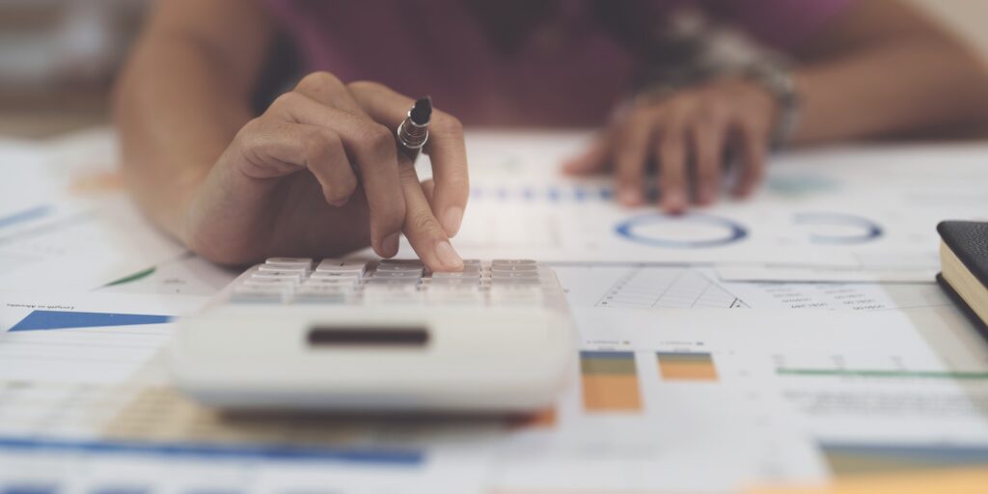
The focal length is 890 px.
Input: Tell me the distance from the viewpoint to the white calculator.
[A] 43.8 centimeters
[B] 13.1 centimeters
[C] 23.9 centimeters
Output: [C] 23.9 centimeters
